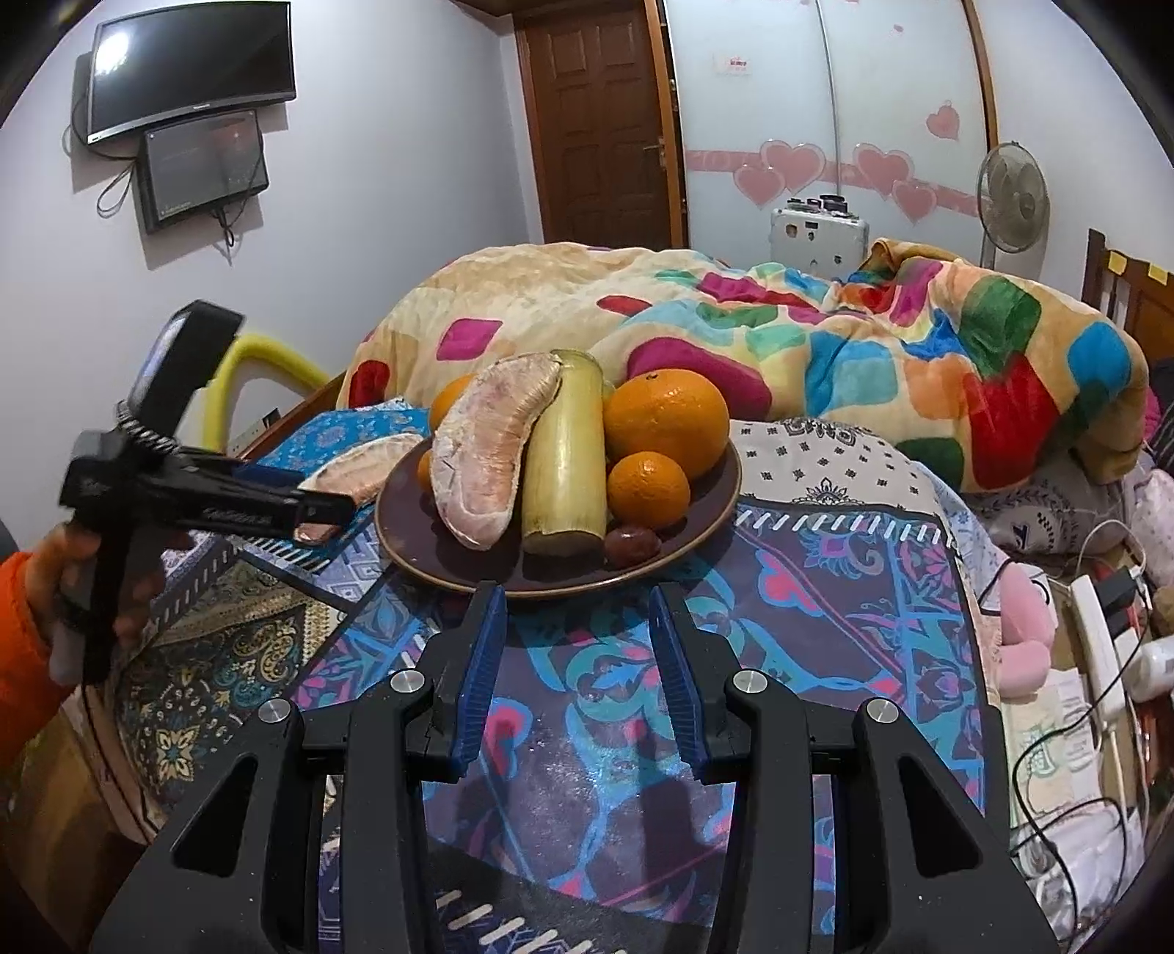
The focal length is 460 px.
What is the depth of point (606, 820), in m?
0.11
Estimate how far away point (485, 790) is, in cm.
12.0
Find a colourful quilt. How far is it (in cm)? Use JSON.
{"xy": [841, 349], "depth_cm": 47.2}
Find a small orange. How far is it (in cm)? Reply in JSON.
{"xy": [646, 485], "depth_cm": 18.8}
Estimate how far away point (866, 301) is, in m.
0.77
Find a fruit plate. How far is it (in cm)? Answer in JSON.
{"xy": [409, 528], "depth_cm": 22.2}
